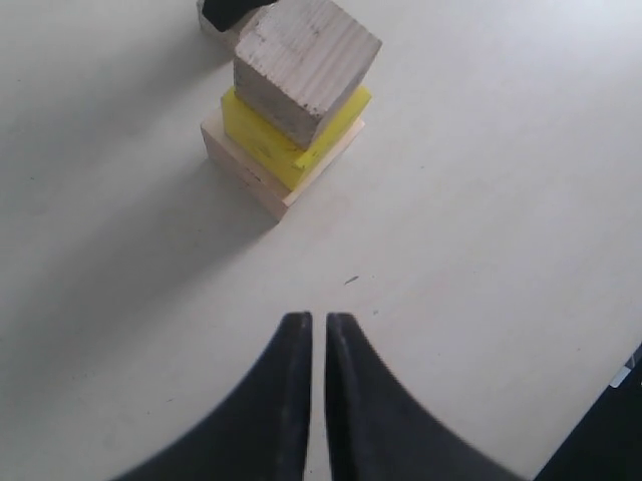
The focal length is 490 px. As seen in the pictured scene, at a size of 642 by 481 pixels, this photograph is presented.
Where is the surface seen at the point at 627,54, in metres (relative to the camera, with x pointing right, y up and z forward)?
(0.290, 0.154, 0.469)

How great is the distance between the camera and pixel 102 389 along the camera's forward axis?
0.364 meters

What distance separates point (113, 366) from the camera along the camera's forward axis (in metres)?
0.367

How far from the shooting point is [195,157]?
1.302 feet

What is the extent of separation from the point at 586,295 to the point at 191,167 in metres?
0.351

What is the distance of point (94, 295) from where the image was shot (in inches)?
14.65

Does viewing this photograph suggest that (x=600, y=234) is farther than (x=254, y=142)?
Yes

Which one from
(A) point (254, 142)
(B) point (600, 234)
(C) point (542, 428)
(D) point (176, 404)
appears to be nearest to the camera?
(A) point (254, 142)

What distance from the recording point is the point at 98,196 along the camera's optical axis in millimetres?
382

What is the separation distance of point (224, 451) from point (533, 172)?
0.431 m

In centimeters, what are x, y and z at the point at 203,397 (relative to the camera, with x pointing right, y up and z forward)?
(-8.7, -13.5, 37.3)

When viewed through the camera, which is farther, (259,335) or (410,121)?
(410,121)

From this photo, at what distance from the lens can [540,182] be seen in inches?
17.24

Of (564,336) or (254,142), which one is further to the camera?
(564,336)

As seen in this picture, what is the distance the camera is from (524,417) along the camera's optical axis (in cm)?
40.7

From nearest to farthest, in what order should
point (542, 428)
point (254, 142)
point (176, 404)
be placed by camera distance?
point (254, 142)
point (176, 404)
point (542, 428)

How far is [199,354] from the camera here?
0.377 m

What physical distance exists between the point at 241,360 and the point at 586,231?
0.315 meters

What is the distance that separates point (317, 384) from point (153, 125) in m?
0.242

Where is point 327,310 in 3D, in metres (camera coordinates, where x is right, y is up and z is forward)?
(0.007, -0.074, 0.396)

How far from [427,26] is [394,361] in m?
0.292

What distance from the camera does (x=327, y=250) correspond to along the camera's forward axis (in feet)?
1.319

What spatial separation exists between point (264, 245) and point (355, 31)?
21.0cm
